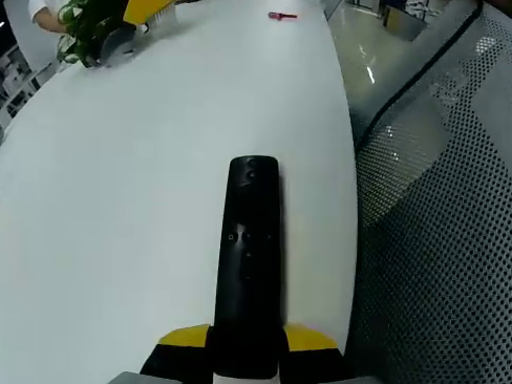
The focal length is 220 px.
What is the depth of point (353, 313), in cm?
13.0
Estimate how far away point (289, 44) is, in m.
0.316
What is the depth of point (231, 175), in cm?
14.9
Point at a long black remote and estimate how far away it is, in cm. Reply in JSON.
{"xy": [244, 337], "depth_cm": 10.7}
